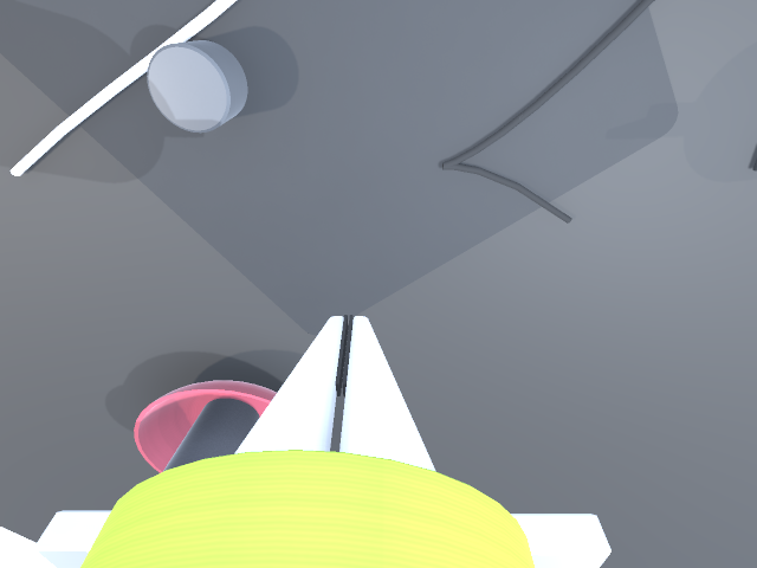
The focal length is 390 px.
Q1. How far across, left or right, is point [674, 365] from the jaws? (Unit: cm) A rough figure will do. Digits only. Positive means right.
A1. 23

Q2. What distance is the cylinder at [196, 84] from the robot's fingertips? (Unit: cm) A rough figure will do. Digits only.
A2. 13

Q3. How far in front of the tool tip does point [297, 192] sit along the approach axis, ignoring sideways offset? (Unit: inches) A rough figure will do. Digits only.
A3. 5

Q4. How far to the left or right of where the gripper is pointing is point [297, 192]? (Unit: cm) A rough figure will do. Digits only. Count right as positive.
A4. -4

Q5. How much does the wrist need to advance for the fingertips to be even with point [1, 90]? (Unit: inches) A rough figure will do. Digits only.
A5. 5

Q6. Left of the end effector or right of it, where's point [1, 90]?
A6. left

